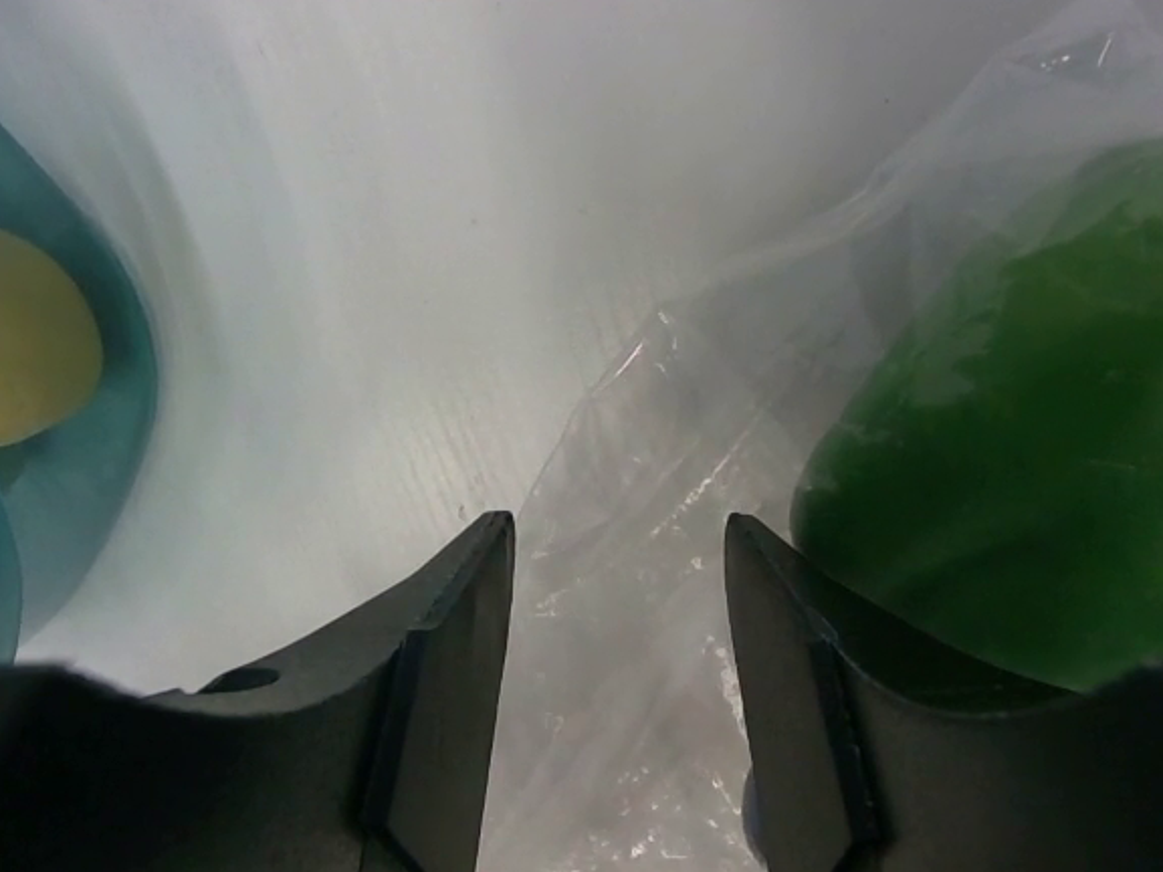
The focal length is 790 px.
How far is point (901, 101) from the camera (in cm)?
14.7
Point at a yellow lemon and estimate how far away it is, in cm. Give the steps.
Location: (37, 342)
Opposite edges: (37, 249), (37, 432)
Size in the image = 432 − 249 = 183 px
Physical size ≈ 5.0 cm
Distance = focal length × physical size ÷ size in the image = 790 × 5.0 ÷ 183 = 21.6 cm
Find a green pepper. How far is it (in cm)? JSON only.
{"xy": [1036, 483], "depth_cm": 11.8}
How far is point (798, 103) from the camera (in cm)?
15.3
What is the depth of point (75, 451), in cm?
26.3
